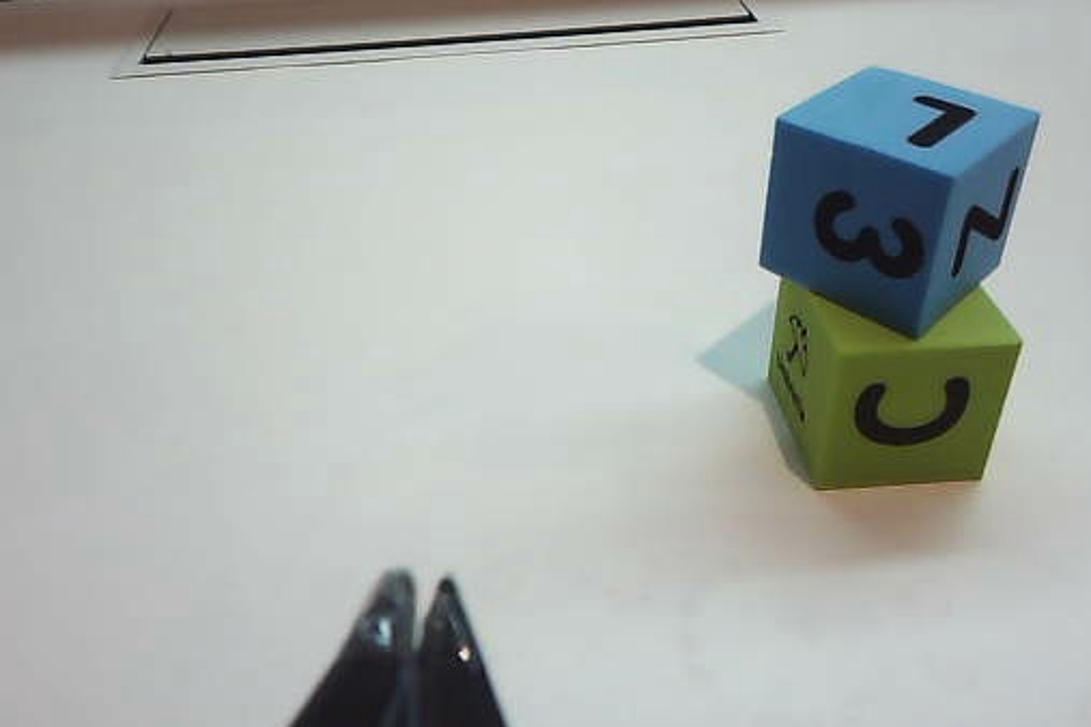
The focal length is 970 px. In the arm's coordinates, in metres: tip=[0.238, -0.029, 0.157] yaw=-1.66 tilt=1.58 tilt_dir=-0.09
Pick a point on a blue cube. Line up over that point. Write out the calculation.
Blue cube: at (894, 188)
Where the gripper would land: below the picture
Error right in the picture ≈ 0.101 m
Error up in the picture ≈ 0.160 m
Picture right, in the arm's axes = (cos(yaw), sin(yaw)) = (cos(-1.66), sin(-1.66)) = (-0.089, -0.996)
Picture up, in the arm's axes = (-sin(yaw), cos(yaw)) = (0.996, -0.089)
Move = error right * picture right + error up * picture up = 0.101 * (-0.089, -0.996) + 0.160 * (0.996, -0.089) = (0.150, -0.115) m
Target = tip + move = (0.238, -0.029) + (0.150, -0.115) = (0.388, -0.144) m
Distance to move = sqrt(0.150^2 + (-0.115)^2) = 0.189 m
Already lined up (within 0.02 m)? 0.189 >= 0.02, so no
